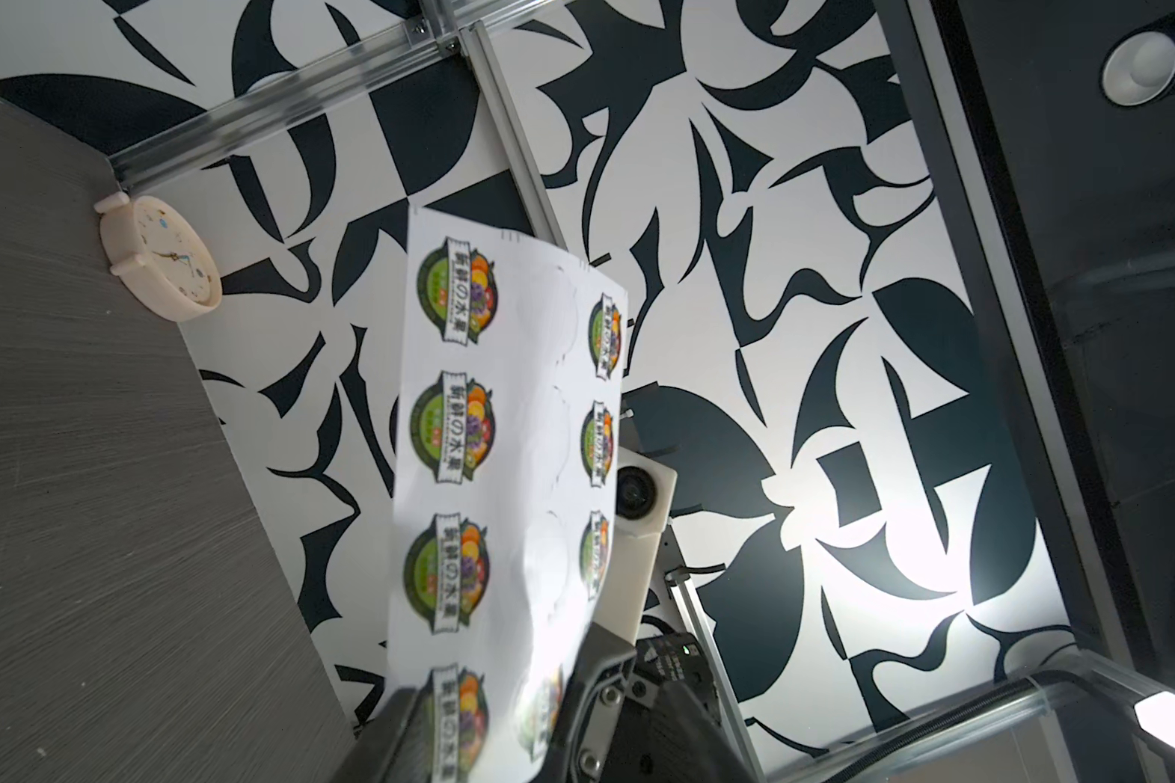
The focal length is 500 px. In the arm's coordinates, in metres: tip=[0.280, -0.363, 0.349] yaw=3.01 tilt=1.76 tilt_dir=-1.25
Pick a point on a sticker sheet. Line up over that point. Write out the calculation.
Sticker sheet: pixel (515, 315)
Where the gripper would land: (434, 761)
Error right in the image ≈ -0.069 m (measured in the arm's xy plane; from this camera angle, the point appears right of the landing spot)
Error up in the image ≈ 0.014 m
Image right, in the arm's axes = (cos(yaw), sin(yaw)) = (cos(3.01), sin(3.01)) = (-0.991, 0.131)
Image up, in the arm's axes = (-sin(yaw), cos(yaw)) = (-0.131, -0.991)
Move = error right · image right + error up · image up = -0.069 · (-0.991, 0.131) + 0.014 · (-0.131, -0.991) = (0.067, -0.023) m
Target = tip + move = (0.280, -0.363) + (0.067, -0.023) = (0.347, -0.386) m
Length of the move = √(0.067² + (-0.023)²) = 0.071 m
Lined up to begin with (within 0.02 m)? 0.071 ≥ 0.02, so no
